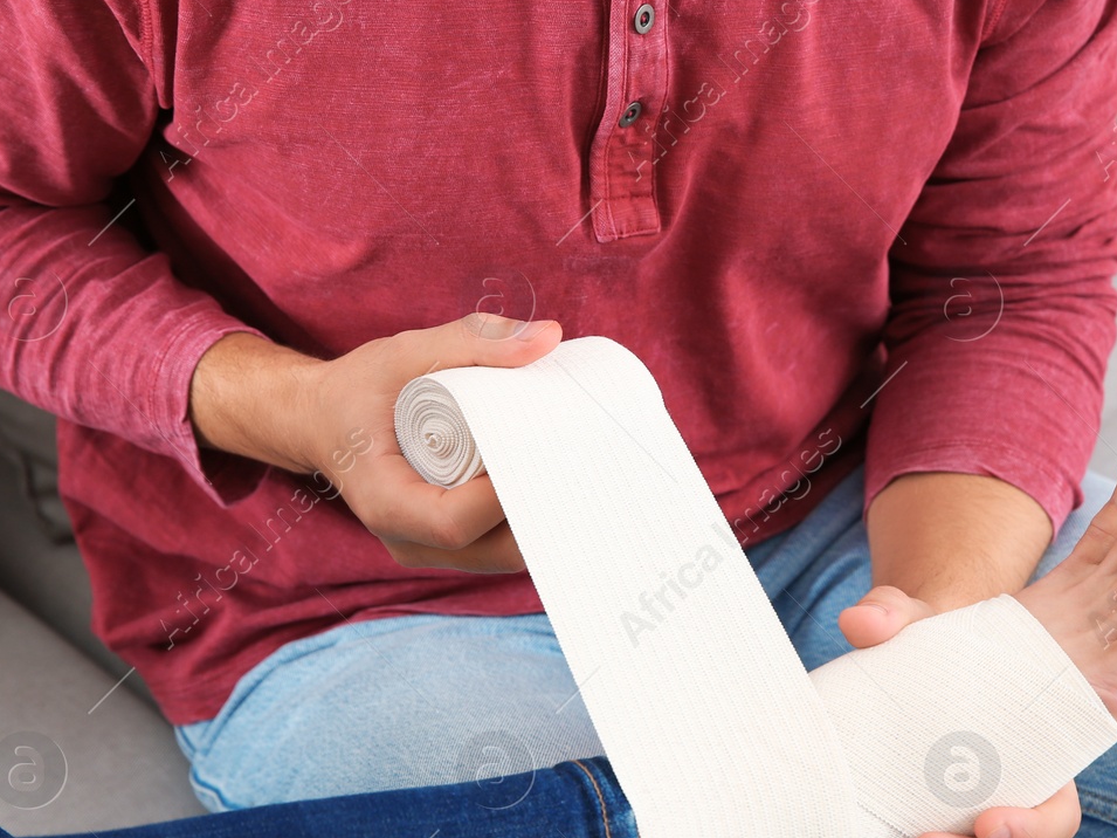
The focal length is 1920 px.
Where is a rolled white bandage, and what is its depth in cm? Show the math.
Location: (732, 658)
Endpoints: (412, 383), (963, 826)
Size in pixels = √((963 - 412)² + (826 - 383)²) = 707 px
Physical size ≈ 30.0 cm
Depth = focal length · physical size / size in pixels = 1920 · 30.0 / 707 = 81.5 cm
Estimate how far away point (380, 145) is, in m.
0.84
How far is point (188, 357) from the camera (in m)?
0.87
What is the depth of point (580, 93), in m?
0.85
